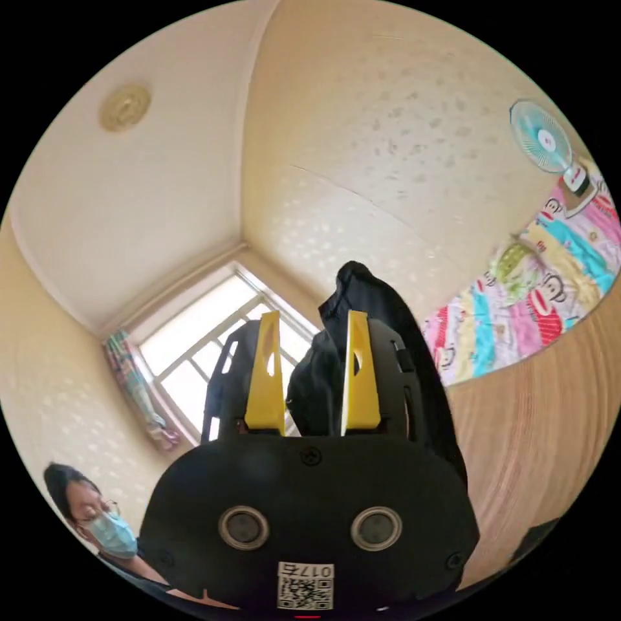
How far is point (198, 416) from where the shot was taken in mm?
1546

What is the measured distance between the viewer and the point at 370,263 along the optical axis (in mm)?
1385
